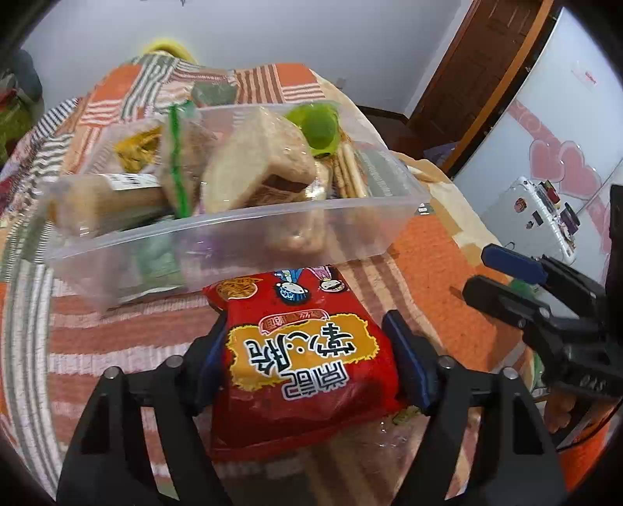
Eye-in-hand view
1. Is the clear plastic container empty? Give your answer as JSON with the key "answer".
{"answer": "no"}
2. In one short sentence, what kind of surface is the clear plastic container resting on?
It is resting on a striped, multicoloured cloth.
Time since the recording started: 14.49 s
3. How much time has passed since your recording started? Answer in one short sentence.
14.49 seconds have passed since the recording started.
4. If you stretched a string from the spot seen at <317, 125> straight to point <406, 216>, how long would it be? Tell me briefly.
Around 99 millimeters.
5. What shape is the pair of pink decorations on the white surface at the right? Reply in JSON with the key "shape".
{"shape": "heart"}
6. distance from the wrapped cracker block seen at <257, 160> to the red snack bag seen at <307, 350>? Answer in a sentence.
I get 95 millimeters.
